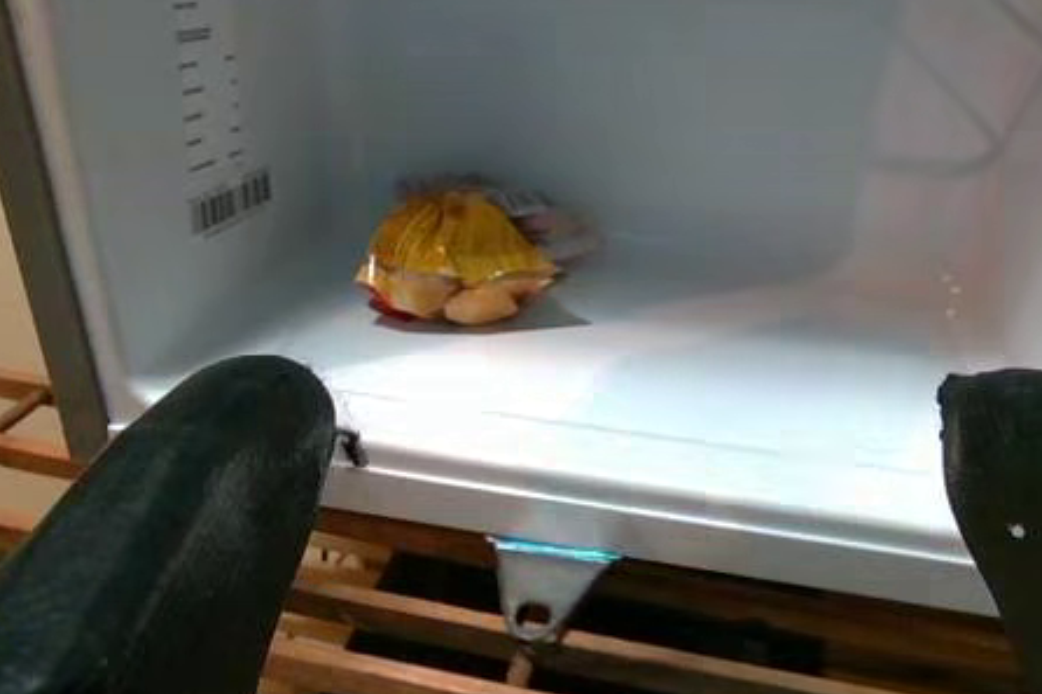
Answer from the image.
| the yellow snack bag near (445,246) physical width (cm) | 7.7 |
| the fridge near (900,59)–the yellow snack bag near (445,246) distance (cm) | 23.1 |
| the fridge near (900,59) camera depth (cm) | 44.2 |
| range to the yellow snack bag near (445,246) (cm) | 42.8 |
